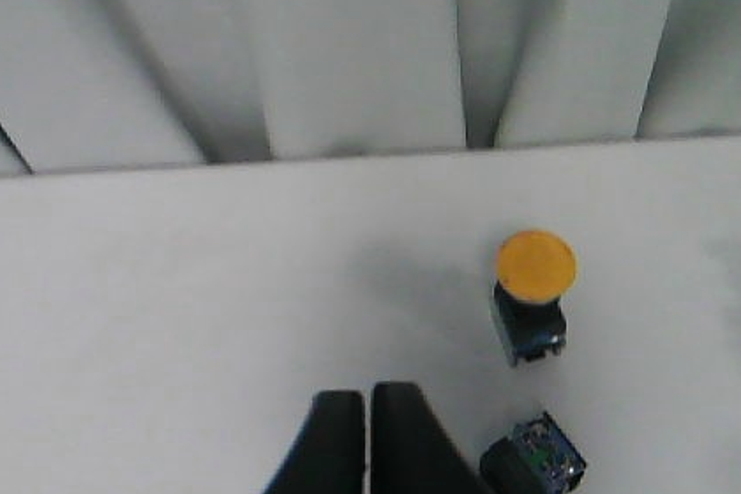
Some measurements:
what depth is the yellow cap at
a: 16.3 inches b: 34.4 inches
a
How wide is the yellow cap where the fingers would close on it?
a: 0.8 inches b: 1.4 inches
b
